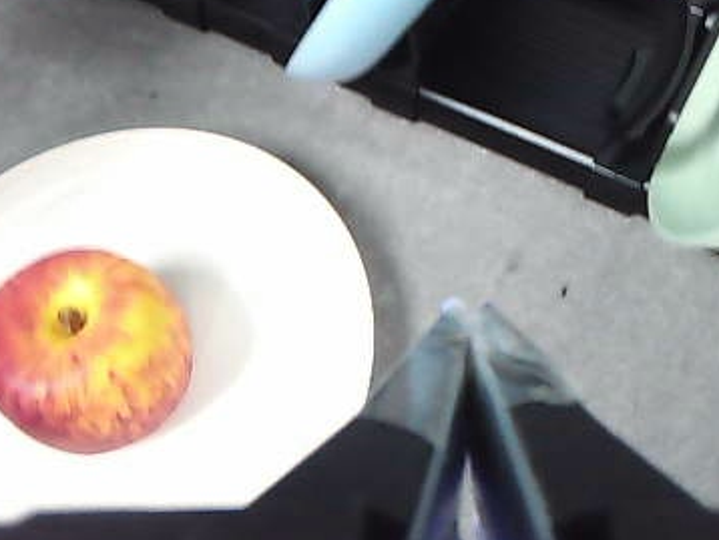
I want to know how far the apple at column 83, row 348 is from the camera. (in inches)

Around 12.0 inches

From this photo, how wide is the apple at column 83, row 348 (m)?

Around 0.074 metres

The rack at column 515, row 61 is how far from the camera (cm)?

Around 43.0 centimetres

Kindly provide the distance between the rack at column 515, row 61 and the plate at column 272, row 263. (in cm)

Around 14.7 centimetres

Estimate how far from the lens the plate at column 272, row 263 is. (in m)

Around 0.380 metres

